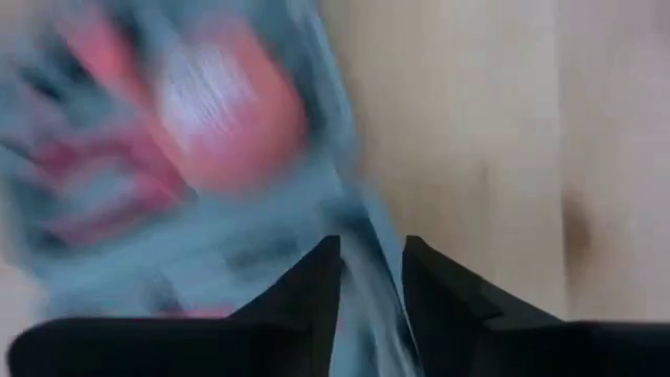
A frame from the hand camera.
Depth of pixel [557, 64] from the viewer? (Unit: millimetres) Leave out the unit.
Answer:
141
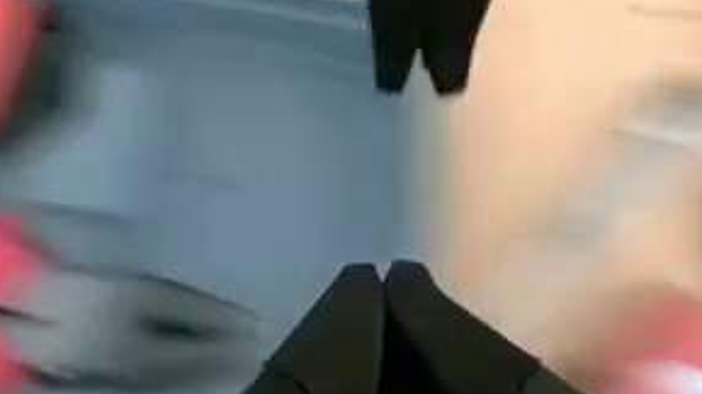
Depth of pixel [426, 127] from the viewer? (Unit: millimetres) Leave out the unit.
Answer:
215
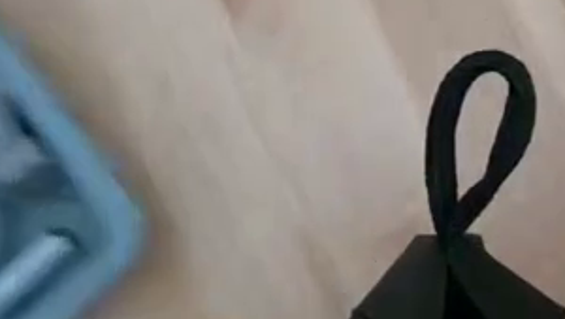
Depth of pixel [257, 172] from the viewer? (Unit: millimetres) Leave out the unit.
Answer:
199
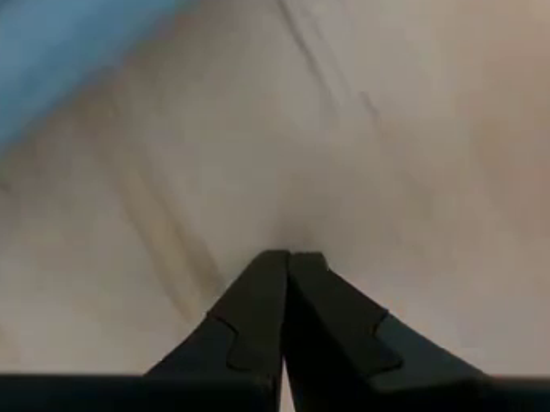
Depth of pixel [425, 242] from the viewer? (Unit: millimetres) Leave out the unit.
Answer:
99
